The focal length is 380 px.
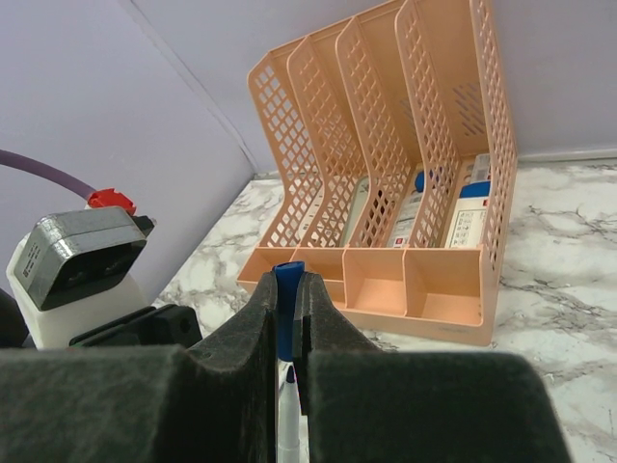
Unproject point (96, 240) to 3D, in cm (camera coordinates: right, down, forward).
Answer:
(-9.2, 0.3, 16.2)

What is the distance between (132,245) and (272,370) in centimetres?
12.7

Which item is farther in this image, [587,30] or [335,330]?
[587,30]

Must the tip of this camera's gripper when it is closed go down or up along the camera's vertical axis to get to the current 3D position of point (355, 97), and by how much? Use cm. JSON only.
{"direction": "up", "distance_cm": 19.8}

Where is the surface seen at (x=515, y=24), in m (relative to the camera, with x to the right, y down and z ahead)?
(0.248, -0.252, 0.453)

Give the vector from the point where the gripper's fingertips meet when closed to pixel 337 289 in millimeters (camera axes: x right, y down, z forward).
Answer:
(43, 56, 352)

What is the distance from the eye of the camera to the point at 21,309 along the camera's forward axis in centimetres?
16.8

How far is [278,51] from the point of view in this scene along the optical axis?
59.3 cm

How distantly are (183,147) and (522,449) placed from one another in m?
0.89

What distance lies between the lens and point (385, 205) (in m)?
0.57

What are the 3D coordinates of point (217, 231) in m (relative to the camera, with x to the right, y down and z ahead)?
(-0.210, -0.005, 0.861)

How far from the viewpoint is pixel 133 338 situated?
177 millimetres

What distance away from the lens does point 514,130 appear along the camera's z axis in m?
0.55

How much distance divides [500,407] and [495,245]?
451 millimetres

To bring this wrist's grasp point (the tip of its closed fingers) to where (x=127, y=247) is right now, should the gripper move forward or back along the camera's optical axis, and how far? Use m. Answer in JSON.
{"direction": "forward", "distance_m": 0.026}

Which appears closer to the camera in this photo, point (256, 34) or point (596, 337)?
point (596, 337)

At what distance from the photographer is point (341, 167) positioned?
24.75 inches

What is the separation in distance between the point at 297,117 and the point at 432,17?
10.35 inches

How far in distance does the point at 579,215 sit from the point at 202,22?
0.68 m

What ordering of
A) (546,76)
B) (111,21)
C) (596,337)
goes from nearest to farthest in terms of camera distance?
1. (596,337)
2. (546,76)
3. (111,21)

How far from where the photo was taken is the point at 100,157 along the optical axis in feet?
2.36

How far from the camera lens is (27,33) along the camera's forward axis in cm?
62.5

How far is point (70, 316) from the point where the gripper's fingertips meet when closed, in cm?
11.1

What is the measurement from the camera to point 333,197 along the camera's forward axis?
1.977 ft

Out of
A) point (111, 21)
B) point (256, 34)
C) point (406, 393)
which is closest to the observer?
point (406, 393)

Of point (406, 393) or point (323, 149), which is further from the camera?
point (323, 149)

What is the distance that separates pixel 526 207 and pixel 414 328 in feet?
0.75
